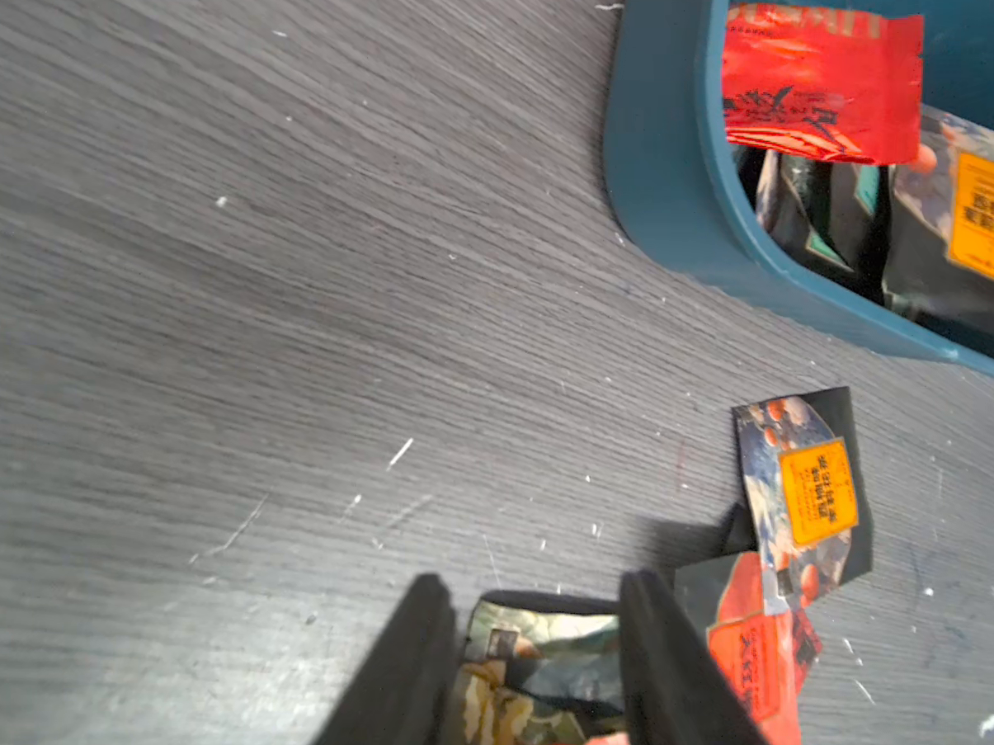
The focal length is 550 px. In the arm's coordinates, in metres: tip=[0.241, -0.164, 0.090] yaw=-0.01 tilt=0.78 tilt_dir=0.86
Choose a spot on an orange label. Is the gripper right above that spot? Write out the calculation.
Orange label: pixel (817, 474)
Where the gripper would land: (381, 509)
Offset right in the image ~ 0.196 m
Offset up in the image ~ -0.010 m (measured in the arm's xy plane; from this camera angle, the point appears above the landing spot)
Image right, in the arm's axes = (cos(yaw), sin(yaw)) = (cos(-0.01), sin(-0.01)) = (1.000, -0.010)
Image up, in the arm's axes = (-sin(yaw), cos(yaw)) = (0.010, 1.000)
Move = offset right * image right + offset up * image up = 0.196 * (1.000, -0.010) + (-0.010) * (0.010, 1.000) = (0.196, -0.012) m
Goal = tip + move = (0.241, -0.164) + (0.196, -0.012) = (0.437, -0.176) m
Length of the move = sqrt(0.196**2 + (-0.012)**2) = 0.196 m
Lined up (within 0.02 m)? 0.196 >= 0.02, so no
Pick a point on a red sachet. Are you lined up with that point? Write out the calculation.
Red sachet: pixel (822, 73)
Where the gripper would land: (381, 509)
Offset right in the image ~ 0.140 m
Offset up in the image ~ 0.134 m
Image right, in the arm's axes = (cos(yaw), sin(yaw)) = (cos(-0.01), sin(-0.01)) = (1.000, -0.010)
Image up, in the arm's axes = (-sin(yaw), cos(yaw)) = (0.010, 1.000)
Move = offset right * image right + offset up * image up = 0.140 * (1.000, -0.010) + 0.134 * (0.010, 1.000) = (0.141, 0.133) m
Goal = tip + move = (0.241, -0.164) + (0.141, 0.133) = (0.382, -0.031) m
Length of the move = sqrt(0.141**2 + 0.133**2) = 0.194 m
Lined up (within 0.02 m)? 0.194 >= 0.02, so no
